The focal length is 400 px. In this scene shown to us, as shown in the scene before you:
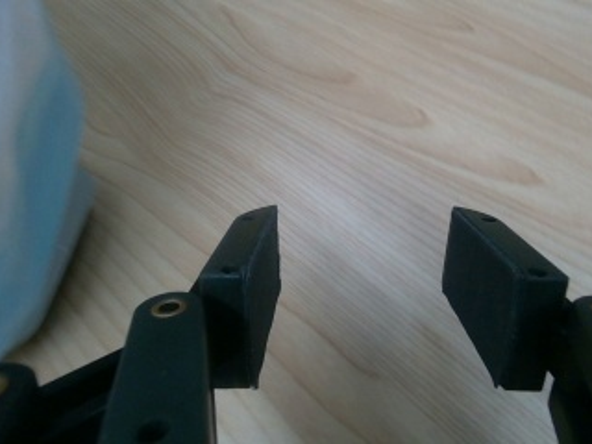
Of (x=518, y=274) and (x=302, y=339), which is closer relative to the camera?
(x=518, y=274)

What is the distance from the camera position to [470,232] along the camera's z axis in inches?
3.42

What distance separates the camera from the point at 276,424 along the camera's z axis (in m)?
0.121

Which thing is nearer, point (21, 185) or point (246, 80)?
point (21, 185)

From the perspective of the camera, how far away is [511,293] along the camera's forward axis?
7.0cm

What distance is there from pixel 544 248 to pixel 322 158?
8.9 centimetres

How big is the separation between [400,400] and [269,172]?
3.86 inches

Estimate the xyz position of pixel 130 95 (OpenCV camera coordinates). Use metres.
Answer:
(-0.082, -0.063, 0.204)

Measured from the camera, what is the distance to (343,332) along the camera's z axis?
0.429 ft

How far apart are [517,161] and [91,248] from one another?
17.0 cm

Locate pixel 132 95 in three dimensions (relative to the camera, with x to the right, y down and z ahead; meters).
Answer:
(-0.081, -0.063, 0.204)

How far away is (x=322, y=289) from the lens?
139 mm

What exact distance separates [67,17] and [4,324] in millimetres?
203

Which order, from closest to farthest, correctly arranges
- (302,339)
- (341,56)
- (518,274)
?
(518,274)
(302,339)
(341,56)

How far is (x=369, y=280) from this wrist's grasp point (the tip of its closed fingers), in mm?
30

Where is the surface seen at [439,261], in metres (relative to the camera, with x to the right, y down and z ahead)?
(0.050, 0.014, 0.137)

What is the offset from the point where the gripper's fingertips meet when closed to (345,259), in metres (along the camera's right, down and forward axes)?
(0.001, 0.005, 0.031)

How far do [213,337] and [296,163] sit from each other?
10.3cm

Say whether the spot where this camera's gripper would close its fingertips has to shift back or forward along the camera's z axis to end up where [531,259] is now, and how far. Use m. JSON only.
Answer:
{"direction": "back", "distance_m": 0.039}

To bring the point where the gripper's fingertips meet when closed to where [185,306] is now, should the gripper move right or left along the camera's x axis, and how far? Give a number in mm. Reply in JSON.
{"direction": "left", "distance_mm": 35}

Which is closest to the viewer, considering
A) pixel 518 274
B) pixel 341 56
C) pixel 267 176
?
pixel 518 274

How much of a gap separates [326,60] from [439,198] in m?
0.093

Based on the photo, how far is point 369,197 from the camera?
15.4cm

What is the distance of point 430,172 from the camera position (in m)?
0.154

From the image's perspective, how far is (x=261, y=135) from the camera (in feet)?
0.582

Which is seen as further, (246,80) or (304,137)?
(246,80)

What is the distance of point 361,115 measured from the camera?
0.174m
